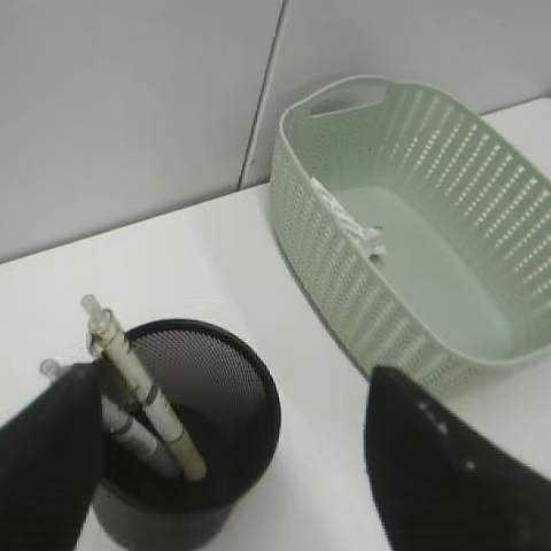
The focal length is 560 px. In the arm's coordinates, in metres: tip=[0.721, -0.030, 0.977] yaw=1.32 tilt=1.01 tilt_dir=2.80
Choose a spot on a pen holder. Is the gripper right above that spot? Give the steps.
Pen holder: pixel (238, 396)
Where the gripper would land: (183, 519)
Gap right in the image ≈ 0.025 m
Gap up in the image ≈ 0.058 m
Image right, in the arm's axes = (cos(yaw), sin(yaw)) = (cos(1.32), sin(1.32)) = (0.248, 0.969)
Image up, in the arm's axes = (-sin(yaw), cos(yaw)) = (-0.969, 0.248)
Move = gap right × image right + gap up × image up = 0.025 × (0.248, 0.969) + 0.058 × (-0.969, 0.248) = (-0.050, 0.039) m
Target = tip + move = (0.721, -0.030) + (-0.050, 0.039) = (0.671, 0.009) m
Distance to move = √((-0.050)² + 0.039²) = 0.063 m
Lined up (within 0.02 m)? 0.063 ≥ 0.02, so no
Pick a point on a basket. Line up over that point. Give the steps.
Basket: pixel (427, 254)
Where the gripper would land: (183, 519)
Gap right in the image ≈ 0.183 m
Gap up in the image ≈ 0.212 m
Image right, in the arm's axes = (cos(yaw), sin(yaw)) = (cos(1.32), sin(1.32)) = (0.248, 0.969)
Image up, in the arm's axes = (-sin(yaw), cos(yaw)) = (-0.969, 0.248)
Move = gap right × image right + gap up × image up = 0.183 × (0.248, 0.969) + 0.212 × (-0.969, 0.248) = (-0.160, 0.230) m
Target = tip + move = (0.721, -0.030) + (-0.160, 0.230) = (0.561, 0.200) m
Distance to move = √((-0.160)² + 0.230²) = 0.280 m
Lined up already (within 0.02 m)? 0.280 ≥ 0.02, so no
